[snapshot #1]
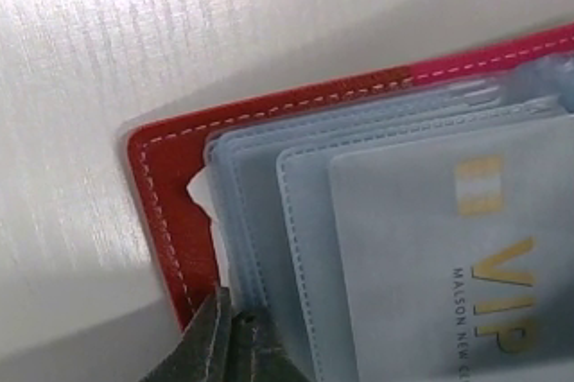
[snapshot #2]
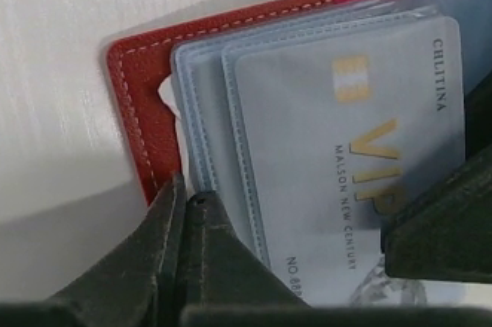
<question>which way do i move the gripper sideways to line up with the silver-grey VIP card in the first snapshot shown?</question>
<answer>right</answer>
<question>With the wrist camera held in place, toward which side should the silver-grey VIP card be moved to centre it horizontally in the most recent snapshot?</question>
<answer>left</answer>
